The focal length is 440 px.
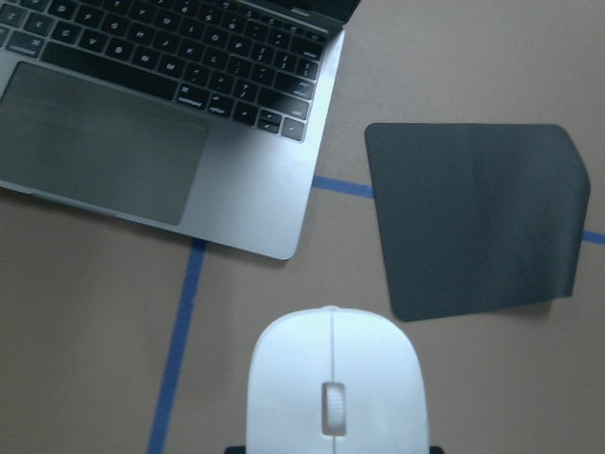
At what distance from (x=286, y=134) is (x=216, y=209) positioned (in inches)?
3.21

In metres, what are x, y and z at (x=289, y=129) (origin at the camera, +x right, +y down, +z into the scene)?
(-0.010, -0.078, 0.343)

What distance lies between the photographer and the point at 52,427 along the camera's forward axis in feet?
0.87

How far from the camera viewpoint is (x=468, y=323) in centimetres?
34.9

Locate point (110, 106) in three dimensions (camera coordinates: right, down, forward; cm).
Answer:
(-13.8, -8.8, 31.4)

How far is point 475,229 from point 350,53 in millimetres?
185

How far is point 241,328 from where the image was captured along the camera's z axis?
30.4cm

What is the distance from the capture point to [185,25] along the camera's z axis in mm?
342

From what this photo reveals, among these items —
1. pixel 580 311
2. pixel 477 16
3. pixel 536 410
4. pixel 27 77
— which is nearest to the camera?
pixel 27 77

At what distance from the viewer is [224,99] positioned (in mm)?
335

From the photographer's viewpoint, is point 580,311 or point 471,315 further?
point 580,311

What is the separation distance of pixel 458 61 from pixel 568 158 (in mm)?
139

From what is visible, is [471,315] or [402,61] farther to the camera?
[402,61]

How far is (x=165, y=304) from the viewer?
29.6 cm

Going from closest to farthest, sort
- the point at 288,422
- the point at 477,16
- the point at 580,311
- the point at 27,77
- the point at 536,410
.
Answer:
1. the point at 288,422
2. the point at 27,77
3. the point at 536,410
4. the point at 580,311
5. the point at 477,16

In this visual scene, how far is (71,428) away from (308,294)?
0.565 feet

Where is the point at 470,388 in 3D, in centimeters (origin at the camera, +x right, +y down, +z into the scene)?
(12.9, 12.2, 33.6)

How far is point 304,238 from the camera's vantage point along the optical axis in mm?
331

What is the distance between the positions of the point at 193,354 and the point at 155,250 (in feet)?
0.25

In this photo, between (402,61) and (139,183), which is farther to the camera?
(402,61)

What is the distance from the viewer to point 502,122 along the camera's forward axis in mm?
405

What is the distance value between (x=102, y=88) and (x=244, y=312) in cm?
19.0

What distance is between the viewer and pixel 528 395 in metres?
0.35
